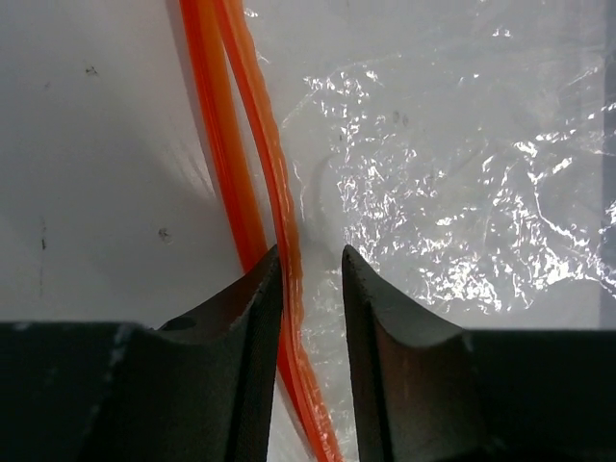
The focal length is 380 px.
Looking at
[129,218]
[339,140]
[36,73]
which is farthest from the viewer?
[339,140]

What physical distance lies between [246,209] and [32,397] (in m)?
0.11

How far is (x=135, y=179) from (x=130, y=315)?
1.89 inches

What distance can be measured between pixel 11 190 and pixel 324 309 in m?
0.12

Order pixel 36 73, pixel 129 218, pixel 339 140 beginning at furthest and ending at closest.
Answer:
pixel 339 140
pixel 129 218
pixel 36 73

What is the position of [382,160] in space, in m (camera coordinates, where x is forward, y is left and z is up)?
(0.167, -0.031, 0.032)

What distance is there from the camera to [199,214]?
0.14 m

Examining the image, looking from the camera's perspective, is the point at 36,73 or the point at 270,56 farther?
the point at 270,56

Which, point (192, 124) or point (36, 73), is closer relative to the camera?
point (36, 73)

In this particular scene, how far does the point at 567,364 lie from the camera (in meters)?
0.04

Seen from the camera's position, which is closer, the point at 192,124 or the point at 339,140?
the point at 192,124

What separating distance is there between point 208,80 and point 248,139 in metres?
0.02

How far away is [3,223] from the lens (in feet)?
0.35

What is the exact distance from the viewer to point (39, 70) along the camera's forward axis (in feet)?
0.35

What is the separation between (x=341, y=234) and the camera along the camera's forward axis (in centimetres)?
16.5

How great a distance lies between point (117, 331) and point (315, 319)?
5.37 inches

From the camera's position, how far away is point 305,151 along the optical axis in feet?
0.50

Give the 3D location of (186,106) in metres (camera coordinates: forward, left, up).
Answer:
(0.128, 0.043, 0.044)

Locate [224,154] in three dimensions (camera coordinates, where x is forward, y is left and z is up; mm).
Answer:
(137, 32, 29)

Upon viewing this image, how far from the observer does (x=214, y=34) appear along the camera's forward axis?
127 mm

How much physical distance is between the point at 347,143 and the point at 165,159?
0.07 metres

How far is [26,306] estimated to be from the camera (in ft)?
0.38

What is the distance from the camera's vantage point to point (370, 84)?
0.16 metres
